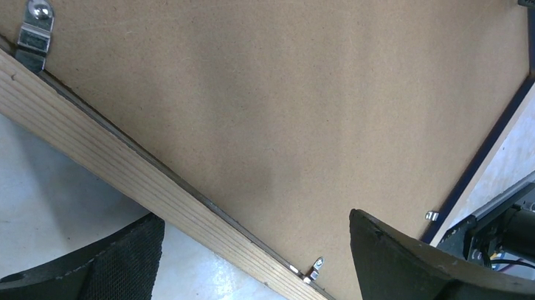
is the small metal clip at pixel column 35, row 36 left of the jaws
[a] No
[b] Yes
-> b
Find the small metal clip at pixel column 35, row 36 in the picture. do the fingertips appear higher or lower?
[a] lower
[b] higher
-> a
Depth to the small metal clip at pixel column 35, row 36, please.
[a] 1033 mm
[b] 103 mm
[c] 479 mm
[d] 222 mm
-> b
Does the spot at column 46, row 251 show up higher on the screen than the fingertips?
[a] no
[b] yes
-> a
